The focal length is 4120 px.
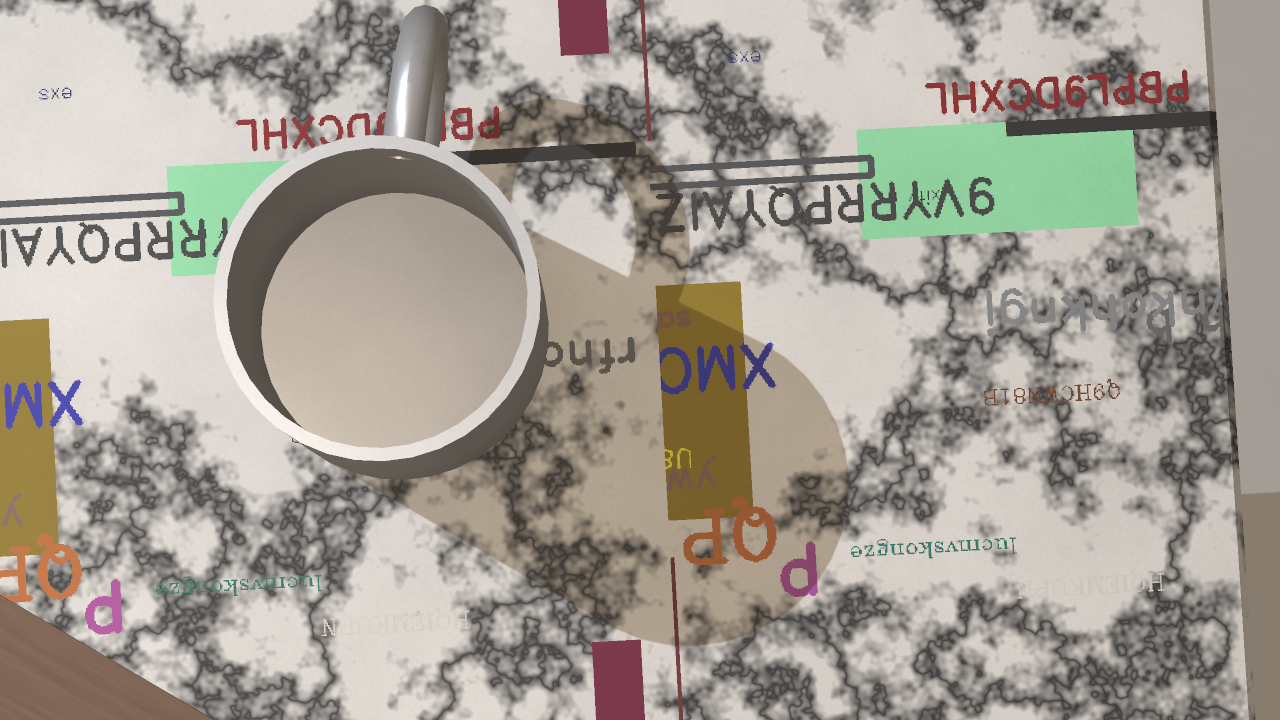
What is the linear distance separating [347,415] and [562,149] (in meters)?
0.085

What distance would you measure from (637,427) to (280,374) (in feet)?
0.294

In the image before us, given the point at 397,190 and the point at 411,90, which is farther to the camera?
the point at 397,190

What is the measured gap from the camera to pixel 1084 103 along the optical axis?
3.385 ft

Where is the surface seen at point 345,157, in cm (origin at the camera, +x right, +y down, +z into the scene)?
(-6.8, -4.7, 94.7)

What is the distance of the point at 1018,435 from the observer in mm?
1026

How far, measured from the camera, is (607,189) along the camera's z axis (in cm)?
103.0

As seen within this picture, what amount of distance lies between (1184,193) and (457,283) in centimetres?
18.3

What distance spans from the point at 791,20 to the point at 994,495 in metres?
0.129

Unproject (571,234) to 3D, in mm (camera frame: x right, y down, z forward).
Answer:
(-17, -31, 1029)

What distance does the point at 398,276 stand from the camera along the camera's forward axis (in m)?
1.024

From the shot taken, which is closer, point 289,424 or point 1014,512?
point 289,424

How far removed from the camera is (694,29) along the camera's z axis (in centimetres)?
103.3

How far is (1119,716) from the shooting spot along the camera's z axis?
3.348 feet

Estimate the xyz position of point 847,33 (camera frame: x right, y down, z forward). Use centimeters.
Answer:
(5.2, -8.2, 103.3)

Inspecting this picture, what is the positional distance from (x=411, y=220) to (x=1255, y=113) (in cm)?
99.1

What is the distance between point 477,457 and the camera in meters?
1.025

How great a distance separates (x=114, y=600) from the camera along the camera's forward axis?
1.022 metres

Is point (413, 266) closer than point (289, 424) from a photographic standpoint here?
No

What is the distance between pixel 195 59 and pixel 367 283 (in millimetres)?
72

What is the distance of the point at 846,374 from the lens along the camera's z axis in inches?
40.42
